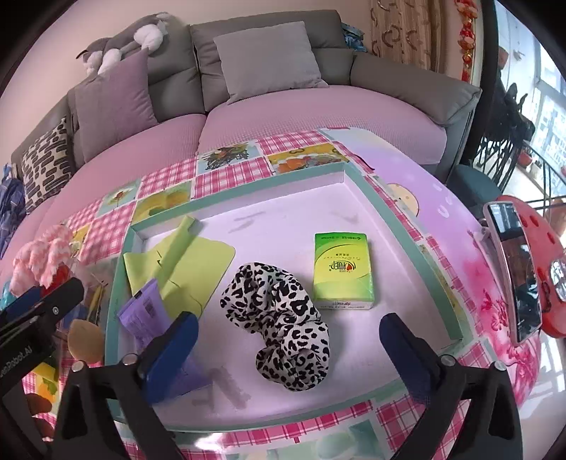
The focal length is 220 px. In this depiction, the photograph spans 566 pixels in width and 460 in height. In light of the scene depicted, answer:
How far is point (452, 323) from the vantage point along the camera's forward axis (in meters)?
0.12

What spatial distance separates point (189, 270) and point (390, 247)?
20.4 centimetres

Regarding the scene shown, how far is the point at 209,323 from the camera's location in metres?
0.17

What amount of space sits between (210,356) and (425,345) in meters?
0.15

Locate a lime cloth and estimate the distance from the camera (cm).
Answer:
(181, 262), 21.7 cm

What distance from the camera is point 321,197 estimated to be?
0.25 m

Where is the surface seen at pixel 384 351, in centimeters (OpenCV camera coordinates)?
(7.6, 7.9, 14.3)

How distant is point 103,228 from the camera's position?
28.9 cm

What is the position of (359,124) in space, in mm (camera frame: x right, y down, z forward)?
(183, -316, 463)

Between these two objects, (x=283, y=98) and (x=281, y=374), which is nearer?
(x=281, y=374)

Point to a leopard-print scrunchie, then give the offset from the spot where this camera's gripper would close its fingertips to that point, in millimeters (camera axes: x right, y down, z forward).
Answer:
(283,318), offset (-3, 8, 7)

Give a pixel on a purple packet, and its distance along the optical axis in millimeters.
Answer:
(141, 315), 156 millimeters

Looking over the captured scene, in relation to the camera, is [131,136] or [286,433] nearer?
[286,433]

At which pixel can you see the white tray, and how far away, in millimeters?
(393, 240), 192 millimeters

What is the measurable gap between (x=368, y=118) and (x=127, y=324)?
66.1cm

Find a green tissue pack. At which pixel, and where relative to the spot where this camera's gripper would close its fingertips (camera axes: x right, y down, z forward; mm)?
[341,269], offset (41, -22, 35)

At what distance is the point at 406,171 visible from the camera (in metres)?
0.28

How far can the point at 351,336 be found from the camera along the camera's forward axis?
0.510 feet

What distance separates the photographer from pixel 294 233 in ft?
0.73

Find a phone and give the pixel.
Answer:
(513, 269)

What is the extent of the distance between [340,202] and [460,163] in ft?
3.04

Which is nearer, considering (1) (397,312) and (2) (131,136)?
(1) (397,312)

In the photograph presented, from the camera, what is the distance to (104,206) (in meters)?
0.33
